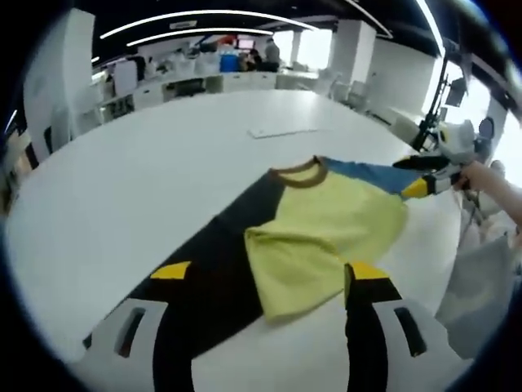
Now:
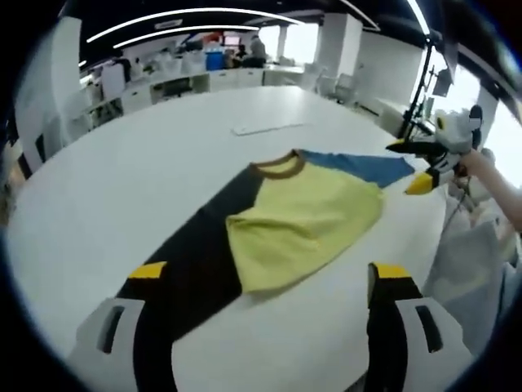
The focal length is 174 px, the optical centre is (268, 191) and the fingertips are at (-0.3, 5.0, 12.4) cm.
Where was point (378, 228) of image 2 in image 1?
[400, 243]
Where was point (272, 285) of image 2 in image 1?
[296, 309]
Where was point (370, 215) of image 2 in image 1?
[393, 229]
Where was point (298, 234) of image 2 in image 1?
[324, 250]
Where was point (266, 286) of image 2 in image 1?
[290, 309]
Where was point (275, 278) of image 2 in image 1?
[299, 301]
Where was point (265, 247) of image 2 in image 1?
[289, 265]
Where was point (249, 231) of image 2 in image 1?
[270, 246]
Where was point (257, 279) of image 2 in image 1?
[280, 302]
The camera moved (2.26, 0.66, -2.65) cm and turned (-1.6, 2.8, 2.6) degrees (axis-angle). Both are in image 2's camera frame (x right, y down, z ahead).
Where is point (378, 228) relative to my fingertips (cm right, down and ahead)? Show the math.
Same point in image 1: (400, 243)
Lens distortion: too large to triangulate
Estimated depth ≈ 27.9 cm
Right of the camera ≈ 21.1 cm
Down from the camera ≈ 7.1 cm
Offset = (right, down, depth) − fingertips = (21.1, 7.1, 27.9) − (-0.3, 5.0, 12.4) = (21.4, 2.1, 15.5) cm
Would the fingertips close on that exact spot? no
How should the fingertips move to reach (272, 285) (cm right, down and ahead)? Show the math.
Same point in image 1: (296, 309)
Lens distortion: too large to triangulate
Estimated depth ≈ 18.0 cm
Right of the camera ≈ 0.4 cm
Down from the camera ≈ 10.9 cm
Offset = (right, down, depth) − fingertips = (0.4, 10.9, 18.0) − (-0.3, 5.0, 12.4) = (0.7, 5.9, 5.6) cm
Would the fingertips close on that exact spot? no
